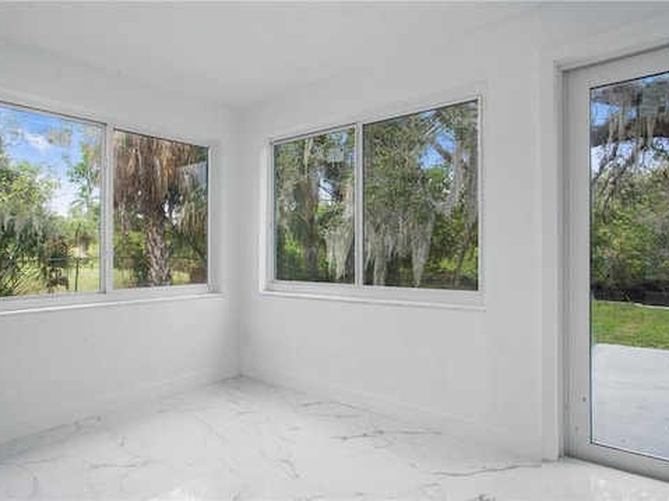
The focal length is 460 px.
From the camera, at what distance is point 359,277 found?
140 inches

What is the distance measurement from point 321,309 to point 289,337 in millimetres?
430

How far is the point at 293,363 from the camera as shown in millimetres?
3791

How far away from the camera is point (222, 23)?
259cm

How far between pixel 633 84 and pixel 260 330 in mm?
3103

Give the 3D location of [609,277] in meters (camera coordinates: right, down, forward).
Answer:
(1.45, 0.14, 2.55)

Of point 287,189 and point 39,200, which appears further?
point 287,189

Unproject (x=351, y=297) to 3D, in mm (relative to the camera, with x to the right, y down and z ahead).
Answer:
(120, 363, 3518)

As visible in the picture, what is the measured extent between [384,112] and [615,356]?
6.86ft

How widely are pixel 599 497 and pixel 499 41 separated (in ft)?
8.02

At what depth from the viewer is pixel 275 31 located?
2716mm

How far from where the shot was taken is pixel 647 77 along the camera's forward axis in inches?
96.8

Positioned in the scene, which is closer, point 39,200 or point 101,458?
point 101,458

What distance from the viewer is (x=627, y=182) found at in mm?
2523

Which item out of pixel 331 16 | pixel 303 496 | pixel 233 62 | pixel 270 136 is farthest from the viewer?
pixel 270 136

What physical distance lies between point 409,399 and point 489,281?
3.20ft

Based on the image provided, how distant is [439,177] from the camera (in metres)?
3.17

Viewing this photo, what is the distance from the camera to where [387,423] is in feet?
10.1

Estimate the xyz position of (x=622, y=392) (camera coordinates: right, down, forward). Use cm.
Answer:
(150, 75, 253)

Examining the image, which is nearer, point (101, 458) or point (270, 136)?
point (101, 458)

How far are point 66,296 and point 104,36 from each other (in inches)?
68.7

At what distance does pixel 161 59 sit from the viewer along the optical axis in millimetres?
3015

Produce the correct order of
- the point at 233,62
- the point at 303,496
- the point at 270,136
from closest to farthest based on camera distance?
the point at 303,496
the point at 233,62
the point at 270,136
